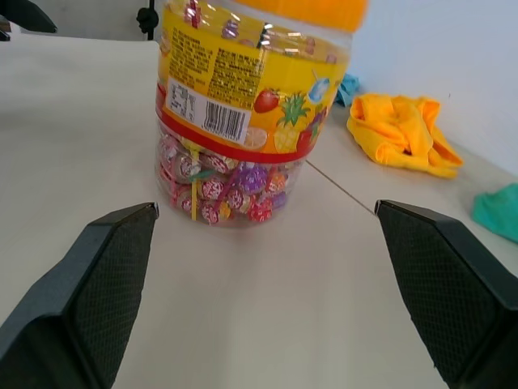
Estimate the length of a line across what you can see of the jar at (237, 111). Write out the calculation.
Actual size ≈ 13.2 cm
Endpoints: (156, 111), (328, 113)
Apparent size = √((328 − 156)² + (113 − 111)²) = 172 px
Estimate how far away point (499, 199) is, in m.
0.401
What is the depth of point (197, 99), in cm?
21.5
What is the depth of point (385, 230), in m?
0.099
